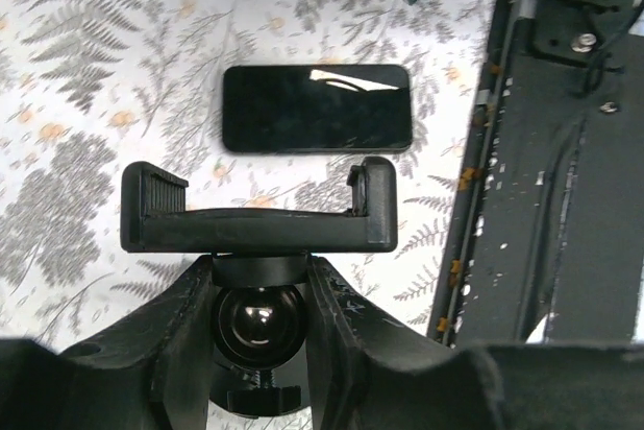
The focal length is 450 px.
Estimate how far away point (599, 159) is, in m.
0.33
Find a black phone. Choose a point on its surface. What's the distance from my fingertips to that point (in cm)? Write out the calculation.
Where the fingertips would meet: at (266, 266), depth ≈ 14.9 cm
Black phone: at (297, 108), depth ≈ 34.6 cm
Ahead = object depth − fingertip depth = 34.6 − 14.9 = 19.7 cm
Right of the fingertips ≈ 2.1 cm
Down from the fingertips ≈ -9.7 cm
Straight-line distance = √(ahead² + right² + down²) = √(19.7² + 2.1² + (-9.7)²) = 22.1 cm
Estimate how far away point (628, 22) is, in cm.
34.8
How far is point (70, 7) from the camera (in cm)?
37.9
